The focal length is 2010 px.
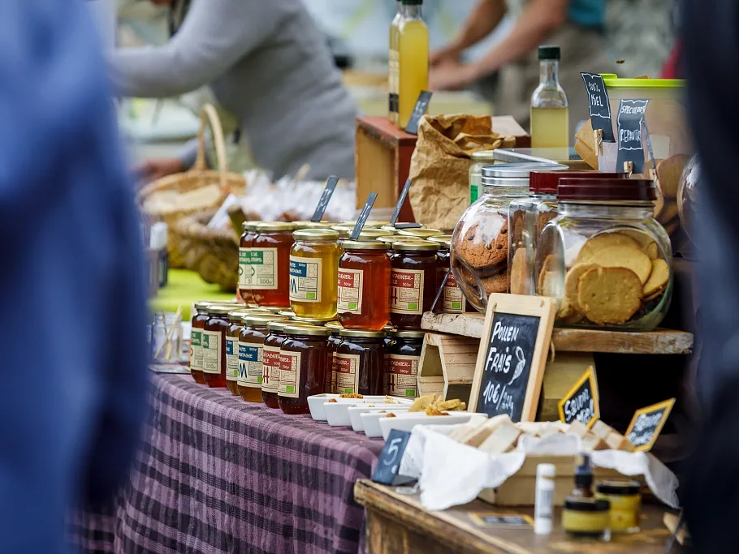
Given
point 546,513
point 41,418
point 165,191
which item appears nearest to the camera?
point 41,418

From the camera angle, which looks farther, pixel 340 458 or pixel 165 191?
pixel 165 191

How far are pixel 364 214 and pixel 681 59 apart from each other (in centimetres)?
245

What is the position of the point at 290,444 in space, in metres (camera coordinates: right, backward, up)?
(-0.15, -3.82, -0.32)

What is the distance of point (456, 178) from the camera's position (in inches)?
187

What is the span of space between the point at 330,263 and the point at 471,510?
1.32 meters

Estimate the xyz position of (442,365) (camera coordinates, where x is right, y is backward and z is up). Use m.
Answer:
(0.14, -3.90, -0.17)

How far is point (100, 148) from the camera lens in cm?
161

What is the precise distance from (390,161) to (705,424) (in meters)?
3.87

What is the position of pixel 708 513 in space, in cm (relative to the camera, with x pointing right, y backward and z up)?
(29, -173, -20)

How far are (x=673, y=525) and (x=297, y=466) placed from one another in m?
1.05

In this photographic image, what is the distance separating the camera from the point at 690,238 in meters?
3.63

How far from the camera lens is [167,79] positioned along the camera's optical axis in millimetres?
8058

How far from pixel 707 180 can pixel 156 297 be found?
468cm

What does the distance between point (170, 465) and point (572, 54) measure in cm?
692

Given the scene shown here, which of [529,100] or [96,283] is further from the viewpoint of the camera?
[529,100]

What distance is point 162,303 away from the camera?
240 inches

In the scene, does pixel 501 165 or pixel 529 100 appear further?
pixel 529 100

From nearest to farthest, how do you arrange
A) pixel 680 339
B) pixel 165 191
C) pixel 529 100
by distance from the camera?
pixel 680 339 < pixel 165 191 < pixel 529 100

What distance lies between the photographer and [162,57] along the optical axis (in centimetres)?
804

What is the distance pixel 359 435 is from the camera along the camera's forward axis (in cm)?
371

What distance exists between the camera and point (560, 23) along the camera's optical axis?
11.3 metres

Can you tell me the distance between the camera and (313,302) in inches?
167
